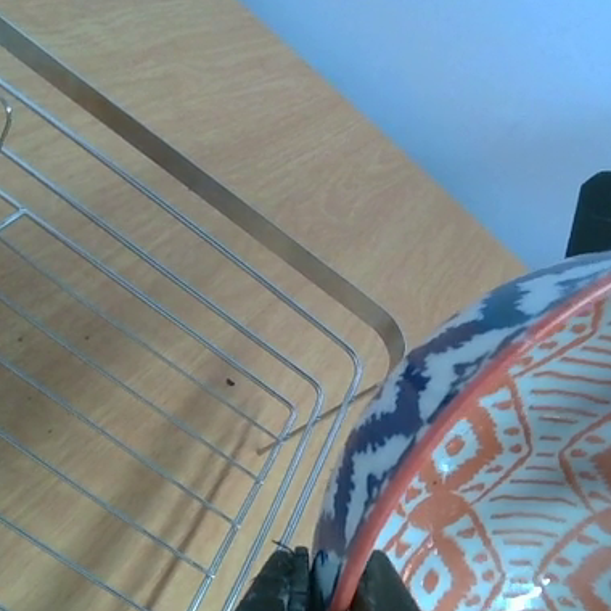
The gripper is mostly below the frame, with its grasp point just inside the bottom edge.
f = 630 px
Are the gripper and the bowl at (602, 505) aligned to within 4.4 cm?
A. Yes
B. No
B
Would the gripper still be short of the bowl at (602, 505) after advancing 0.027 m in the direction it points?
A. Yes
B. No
A
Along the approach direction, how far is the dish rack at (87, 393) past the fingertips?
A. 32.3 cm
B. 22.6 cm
B
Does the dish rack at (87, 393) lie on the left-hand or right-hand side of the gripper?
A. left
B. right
A
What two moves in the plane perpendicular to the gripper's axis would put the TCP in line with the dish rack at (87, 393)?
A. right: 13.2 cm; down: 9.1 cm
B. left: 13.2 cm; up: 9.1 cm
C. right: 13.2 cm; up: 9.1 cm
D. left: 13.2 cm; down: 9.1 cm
D
